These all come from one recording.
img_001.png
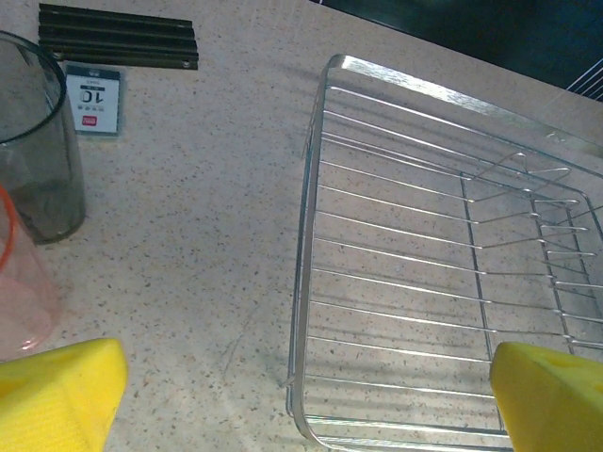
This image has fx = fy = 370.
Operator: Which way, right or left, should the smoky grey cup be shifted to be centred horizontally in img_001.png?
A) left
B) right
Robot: B
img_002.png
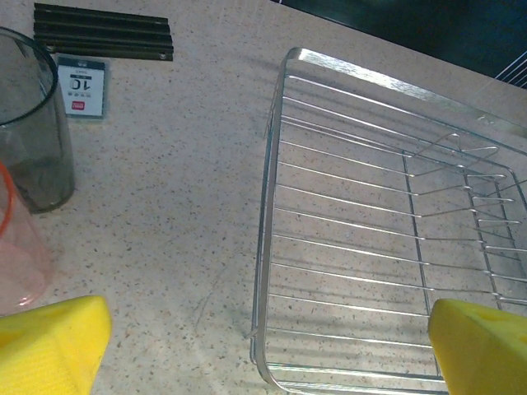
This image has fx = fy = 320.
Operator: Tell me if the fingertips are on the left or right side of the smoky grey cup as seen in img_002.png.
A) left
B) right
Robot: B
